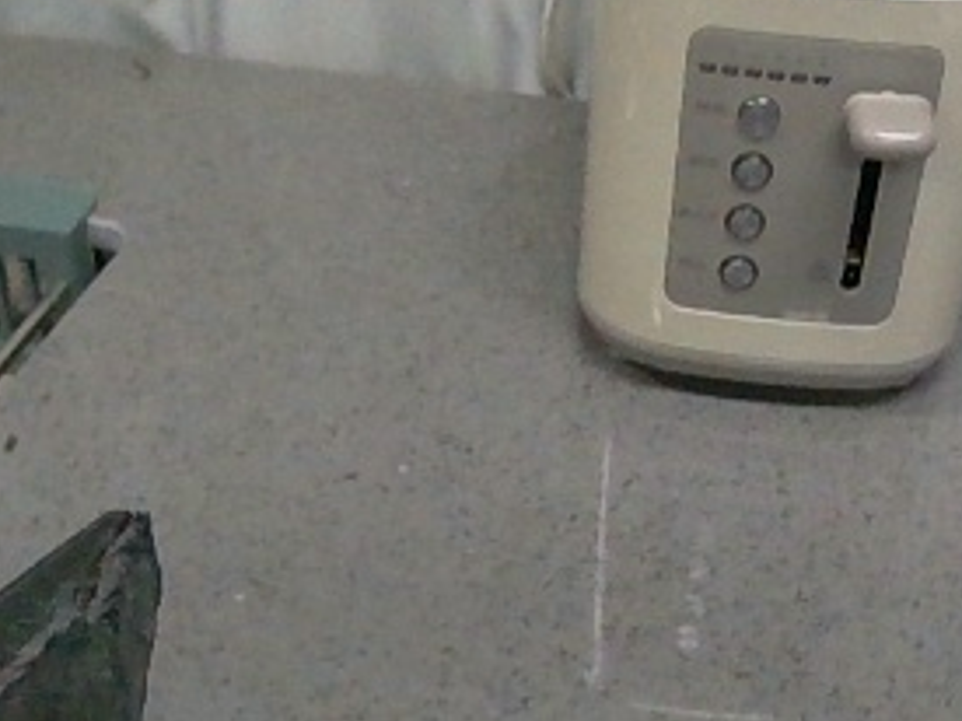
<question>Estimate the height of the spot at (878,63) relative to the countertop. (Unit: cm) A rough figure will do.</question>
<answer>Its height is 15 cm.</answer>
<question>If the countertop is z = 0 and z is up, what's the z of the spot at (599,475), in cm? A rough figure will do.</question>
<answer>Its height is 0 cm.</answer>
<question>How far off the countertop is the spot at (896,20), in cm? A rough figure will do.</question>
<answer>It's 16 cm up.</answer>
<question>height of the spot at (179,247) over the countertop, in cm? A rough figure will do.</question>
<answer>It's 0 cm up.</answer>
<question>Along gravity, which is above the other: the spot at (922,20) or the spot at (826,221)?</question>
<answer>The spot at (922,20) is higher.</answer>
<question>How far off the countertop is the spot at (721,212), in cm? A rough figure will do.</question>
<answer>Its height is 9 cm.</answer>
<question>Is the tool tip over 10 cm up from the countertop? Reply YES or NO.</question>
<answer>YES</answer>
